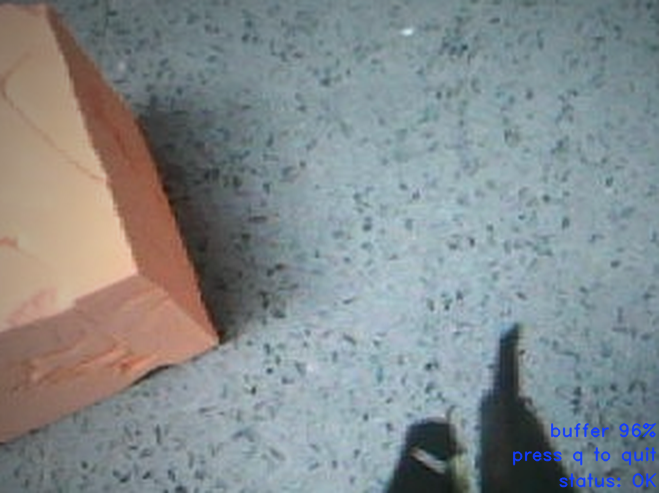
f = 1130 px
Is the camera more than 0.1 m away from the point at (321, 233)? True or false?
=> true
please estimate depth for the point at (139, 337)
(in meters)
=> 0.227 m
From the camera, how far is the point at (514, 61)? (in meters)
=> 0.263 m
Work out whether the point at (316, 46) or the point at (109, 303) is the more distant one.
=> the point at (316, 46)
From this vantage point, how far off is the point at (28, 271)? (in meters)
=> 0.200 m
